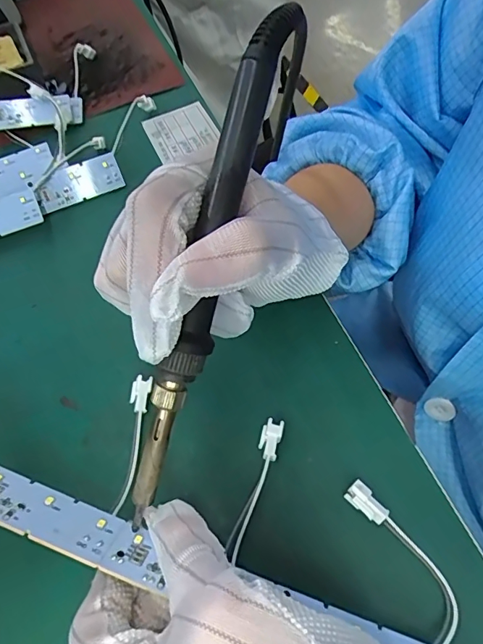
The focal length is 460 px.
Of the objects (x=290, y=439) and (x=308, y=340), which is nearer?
(x=290, y=439)

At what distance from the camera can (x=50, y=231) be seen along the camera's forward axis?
0.308 metres

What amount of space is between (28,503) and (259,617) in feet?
0.357

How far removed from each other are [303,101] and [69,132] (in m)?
1.323

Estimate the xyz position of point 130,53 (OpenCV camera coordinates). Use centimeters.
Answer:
(-10.2, -24.5, 41.9)

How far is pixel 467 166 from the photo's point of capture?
0.245 m

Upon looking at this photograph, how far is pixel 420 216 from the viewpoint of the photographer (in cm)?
28.6

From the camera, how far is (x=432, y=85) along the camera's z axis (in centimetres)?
27.8

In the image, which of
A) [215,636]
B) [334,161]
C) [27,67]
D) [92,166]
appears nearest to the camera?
[215,636]

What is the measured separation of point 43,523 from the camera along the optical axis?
0.607 feet

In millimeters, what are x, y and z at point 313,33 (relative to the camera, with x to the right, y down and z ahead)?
(300, -1196, 1908)

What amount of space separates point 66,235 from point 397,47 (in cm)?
24.3

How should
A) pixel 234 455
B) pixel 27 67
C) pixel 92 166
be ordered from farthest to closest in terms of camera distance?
pixel 27 67 → pixel 92 166 → pixel 234 455

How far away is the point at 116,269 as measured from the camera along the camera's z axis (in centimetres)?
18.6

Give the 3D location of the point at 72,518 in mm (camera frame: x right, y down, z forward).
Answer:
(-69, 81, 191)

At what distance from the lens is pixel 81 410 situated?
0.822ft

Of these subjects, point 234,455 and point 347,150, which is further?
point 347,150

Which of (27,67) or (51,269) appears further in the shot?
(27,67)

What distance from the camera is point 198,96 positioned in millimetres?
377

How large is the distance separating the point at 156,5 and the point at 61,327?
0.471 metres

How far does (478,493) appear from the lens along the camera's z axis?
0.953 ft

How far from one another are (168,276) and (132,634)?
11.8 centimetres

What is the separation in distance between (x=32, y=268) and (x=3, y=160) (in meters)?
0.101
